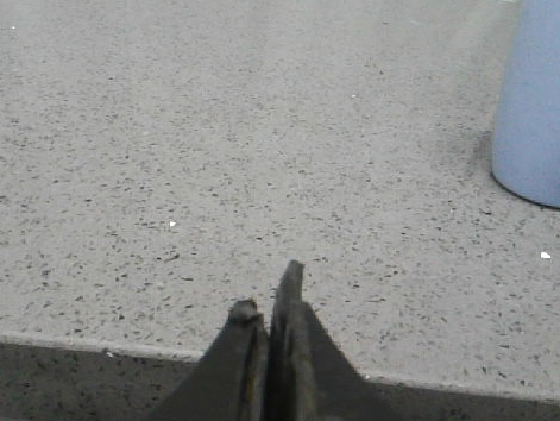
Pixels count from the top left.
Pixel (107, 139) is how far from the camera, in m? 0.298
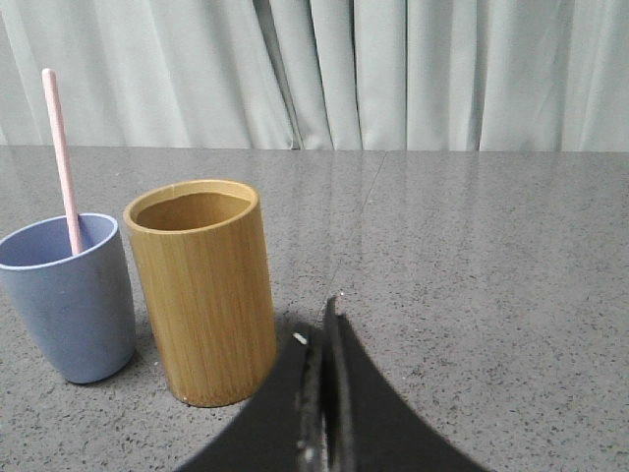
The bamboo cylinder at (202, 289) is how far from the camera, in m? 0.281
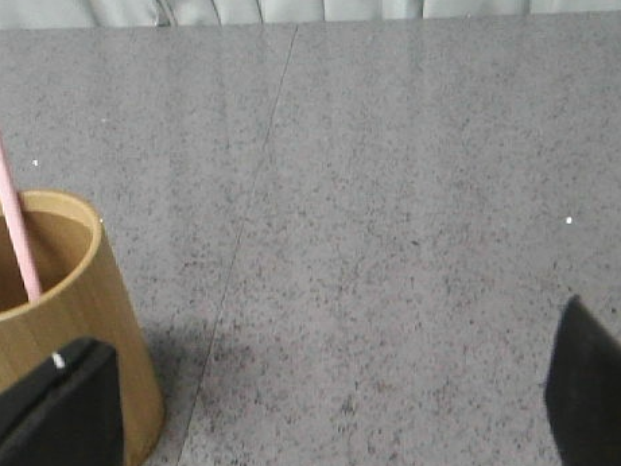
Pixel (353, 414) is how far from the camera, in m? 0.359
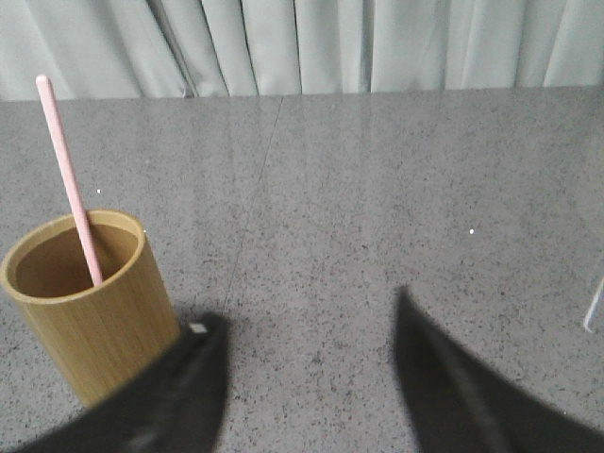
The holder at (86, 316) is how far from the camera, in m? 0.258
